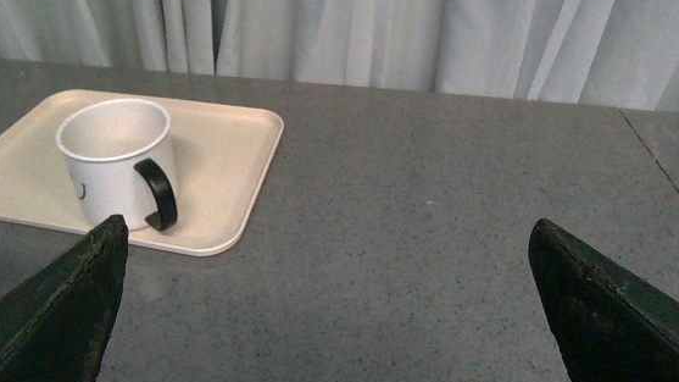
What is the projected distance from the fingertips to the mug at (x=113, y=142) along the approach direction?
312 millimetres
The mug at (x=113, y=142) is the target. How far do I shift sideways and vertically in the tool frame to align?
left by 175 millimetres; down by 176 millimetres
